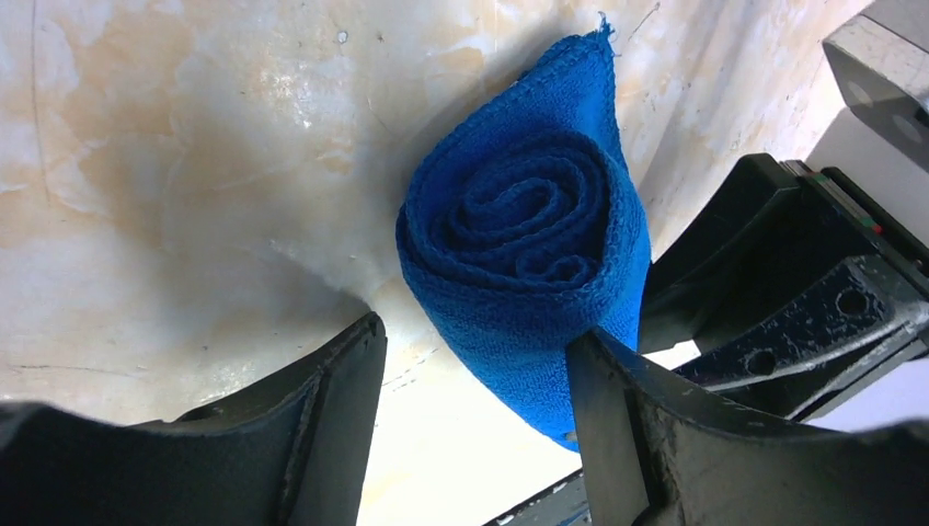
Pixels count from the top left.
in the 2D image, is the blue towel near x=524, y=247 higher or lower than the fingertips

higher

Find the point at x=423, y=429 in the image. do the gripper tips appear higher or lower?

higher

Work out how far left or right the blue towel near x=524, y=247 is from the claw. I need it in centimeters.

right: 1.4

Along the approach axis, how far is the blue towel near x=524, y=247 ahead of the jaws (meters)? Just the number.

0.006

